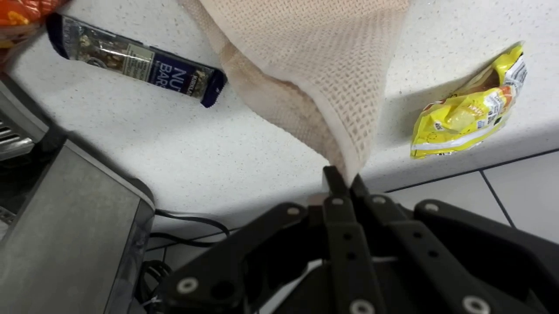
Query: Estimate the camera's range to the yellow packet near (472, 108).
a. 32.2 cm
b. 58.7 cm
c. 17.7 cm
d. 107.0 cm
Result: a
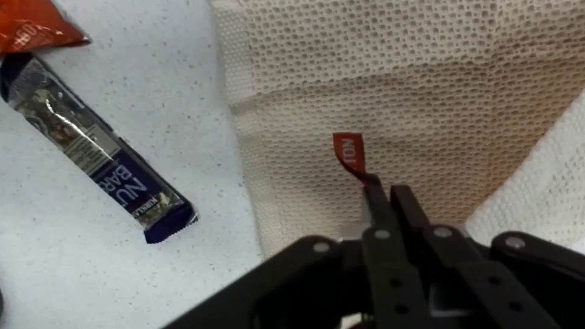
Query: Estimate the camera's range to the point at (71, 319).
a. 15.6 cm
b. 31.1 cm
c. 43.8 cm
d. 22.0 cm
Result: c
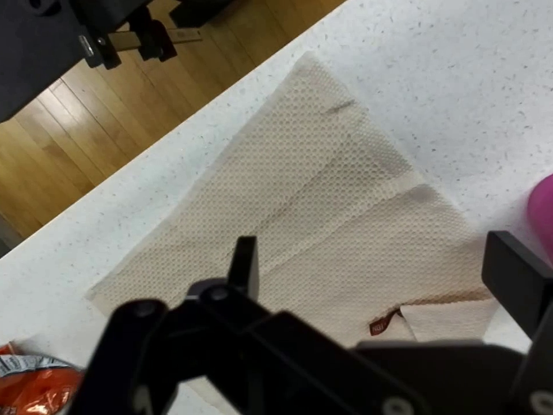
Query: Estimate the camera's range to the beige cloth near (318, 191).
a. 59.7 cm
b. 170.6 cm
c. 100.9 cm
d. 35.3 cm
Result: d
